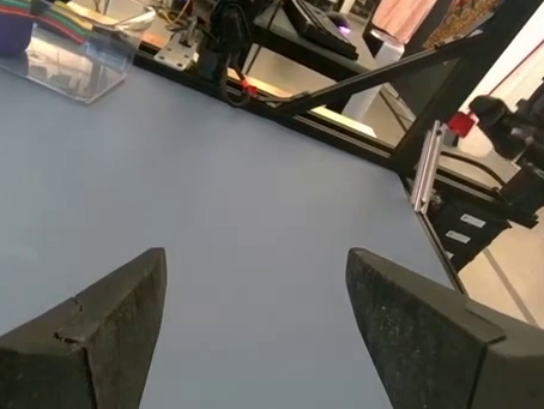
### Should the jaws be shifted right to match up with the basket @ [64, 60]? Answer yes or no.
no

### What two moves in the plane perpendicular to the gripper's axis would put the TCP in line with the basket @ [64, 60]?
left 20.1 cm; up 5.1 cm

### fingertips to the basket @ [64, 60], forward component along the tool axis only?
39.2 cm

